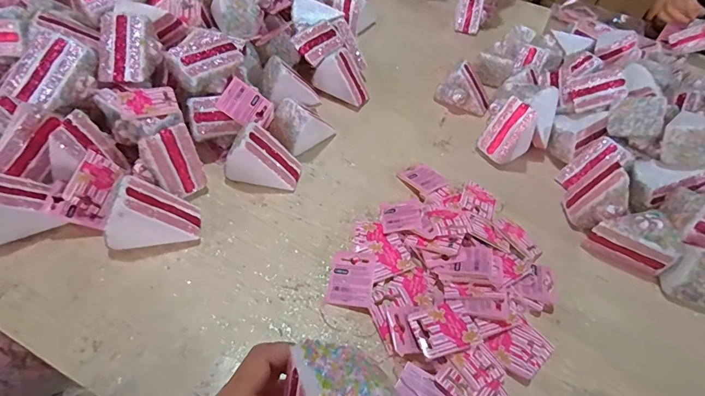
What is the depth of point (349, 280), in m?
0.413
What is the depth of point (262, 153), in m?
0.457
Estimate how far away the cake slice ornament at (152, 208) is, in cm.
41.0
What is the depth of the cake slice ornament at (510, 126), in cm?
56.7
